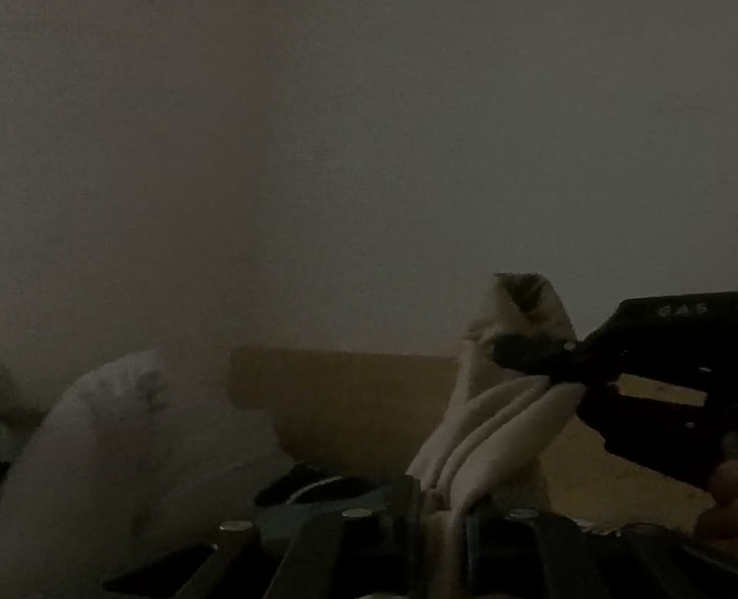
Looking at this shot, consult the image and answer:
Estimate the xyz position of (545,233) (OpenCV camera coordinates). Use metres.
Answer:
(0.357, -0.140, 1.093)

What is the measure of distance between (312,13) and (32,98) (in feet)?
2.882

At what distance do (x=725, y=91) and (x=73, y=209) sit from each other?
1492 millimetres

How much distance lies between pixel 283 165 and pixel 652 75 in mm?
1050

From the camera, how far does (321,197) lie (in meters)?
1.517

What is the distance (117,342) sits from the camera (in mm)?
1354

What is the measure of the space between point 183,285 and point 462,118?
2.831 feet

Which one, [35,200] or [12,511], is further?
[35,200]

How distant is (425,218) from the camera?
1296mm

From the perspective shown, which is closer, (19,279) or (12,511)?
(12,511)

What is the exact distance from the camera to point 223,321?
1.593 m

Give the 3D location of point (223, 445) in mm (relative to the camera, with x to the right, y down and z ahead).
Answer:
(-239, 230, 857)

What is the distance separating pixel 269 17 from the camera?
5.674 ft

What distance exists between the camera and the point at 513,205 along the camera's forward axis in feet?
3.753

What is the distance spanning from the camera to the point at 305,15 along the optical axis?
5.290ft

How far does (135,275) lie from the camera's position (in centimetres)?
140.0

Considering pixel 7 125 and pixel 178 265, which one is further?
pixel 178 265

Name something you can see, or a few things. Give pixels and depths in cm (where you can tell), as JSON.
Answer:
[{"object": "wooden headboard", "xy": [347, 416]}, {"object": "white pillow", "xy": [124, 444], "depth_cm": 77.1}, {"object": "beige garment", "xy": [497, 423]}]
